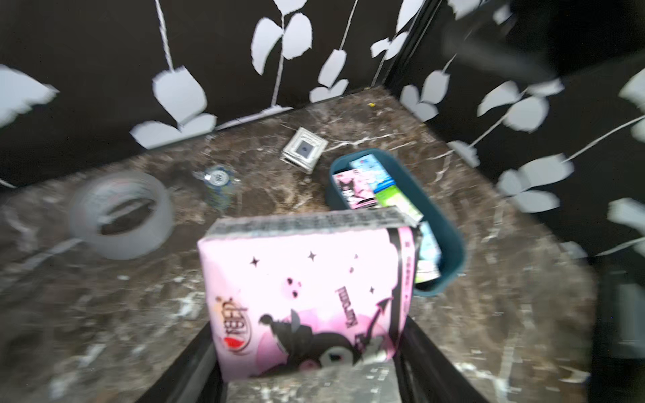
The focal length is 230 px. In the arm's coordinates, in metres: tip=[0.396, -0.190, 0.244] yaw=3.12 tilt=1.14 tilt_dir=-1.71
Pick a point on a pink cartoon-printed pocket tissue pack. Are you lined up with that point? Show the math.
Pink cartoon-printed pocket tissue pack: at (307, 297)
Spot straight below the gripper: (317, 323)
Error right in the image: about -0.012 m
Error up in the image: about 0.001 m
Image right, in the arm's axes = (cos(yaw), sin(yaw)) = (cos(3.12), sin(3.12)) = (-1.000, 0.022)
Image up, in the arm's axes = (-sin(yaw), cos(yaw)) = (-0.022, -1.000)
Move = error right * image right + error up * image up = -0.012 * (-1.000, 0.022) + 0.001 * (-0.022, -1.000) = (0.012, -0.001) m
Goal = tip + move = (0.396, -0.190) + (0.012, -0.001) = (0.408, -0.191) m
Distance to move = sqrt(0.012^2 + (-0.001)^2) = 0.012 m
Lined up (within 0.02 m)? 0.012 < 0.02, so yes
